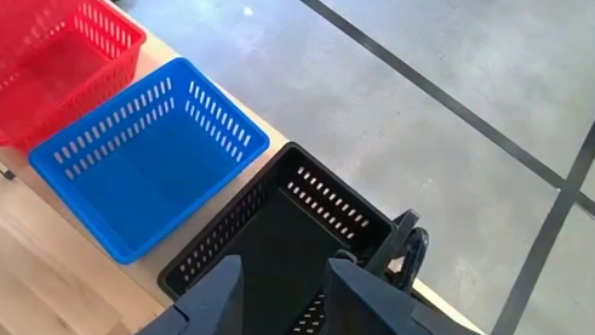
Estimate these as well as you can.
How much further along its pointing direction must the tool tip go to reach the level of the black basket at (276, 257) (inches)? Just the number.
8
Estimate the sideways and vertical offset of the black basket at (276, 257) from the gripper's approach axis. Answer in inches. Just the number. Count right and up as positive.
(1, -4)
